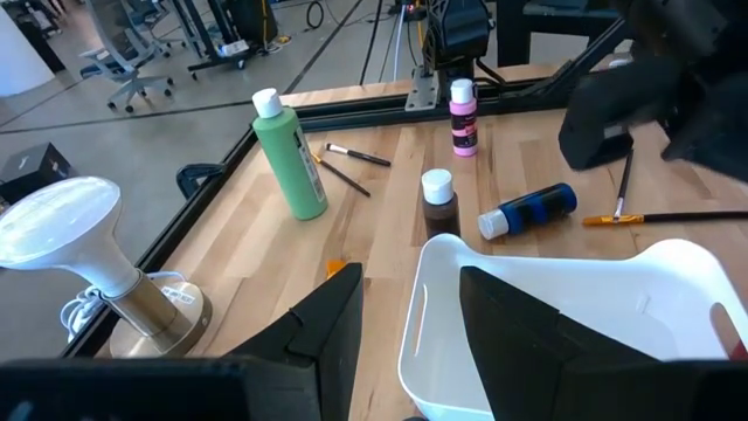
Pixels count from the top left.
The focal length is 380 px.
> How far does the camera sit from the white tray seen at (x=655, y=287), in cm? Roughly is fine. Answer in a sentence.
Relative to the camera, the white tray seen at (x=655, y=287) sits at a depth of 28 centimeters.
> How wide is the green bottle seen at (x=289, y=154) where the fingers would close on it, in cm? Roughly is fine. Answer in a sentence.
The green bottle seen at (x=289, y=154) has a width of 5 centimeters.
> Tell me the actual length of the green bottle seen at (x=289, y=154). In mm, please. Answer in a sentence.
The object referred to as the green bottle seen at (x=289, y=154) is roughly 165 millimeters long.
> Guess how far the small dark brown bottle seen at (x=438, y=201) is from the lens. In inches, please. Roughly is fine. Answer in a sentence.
In camera coordinates, the small dark brown bottle seen at (x=438, y=201) has a depth of 13 inches.
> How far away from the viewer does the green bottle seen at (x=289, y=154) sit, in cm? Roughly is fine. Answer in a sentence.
The green bottle seen at (x=289, y=154) lies at roughly 43 centimeters from the camera.
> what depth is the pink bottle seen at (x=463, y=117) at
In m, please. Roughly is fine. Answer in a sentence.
Along the camera's viewing axis, the pink bottle seen at (x=463, y=117) is 0.49 meters out.
